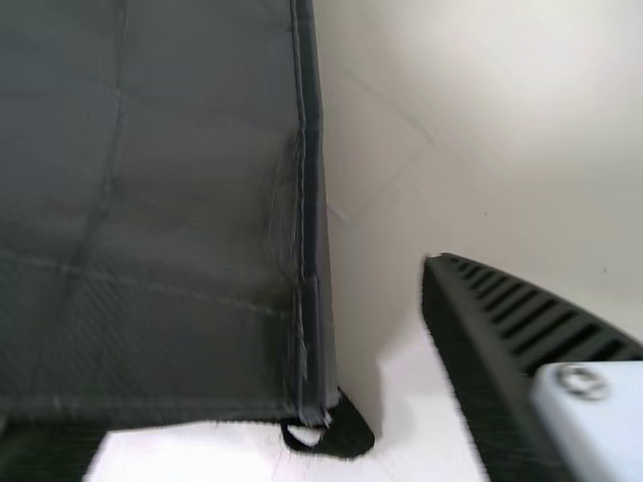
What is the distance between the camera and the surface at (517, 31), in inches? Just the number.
6.1
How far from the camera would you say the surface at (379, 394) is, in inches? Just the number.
6.3
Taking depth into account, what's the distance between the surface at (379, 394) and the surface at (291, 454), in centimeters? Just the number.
5.2
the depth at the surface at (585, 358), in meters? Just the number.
0.069
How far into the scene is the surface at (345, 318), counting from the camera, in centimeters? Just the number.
17.3
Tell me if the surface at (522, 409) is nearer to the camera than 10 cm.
yep
